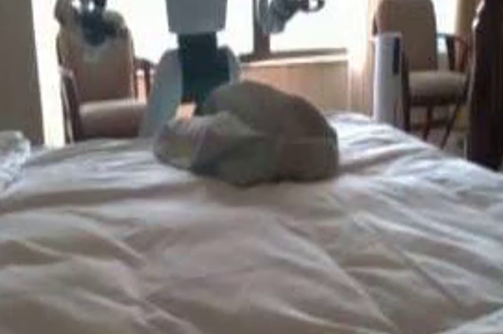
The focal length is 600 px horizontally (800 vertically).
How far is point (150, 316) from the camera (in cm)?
75.9
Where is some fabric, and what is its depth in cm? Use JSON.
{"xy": [257, 135], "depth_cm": 129.1}
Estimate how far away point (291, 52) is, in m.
4.867
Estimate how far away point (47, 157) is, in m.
1.519
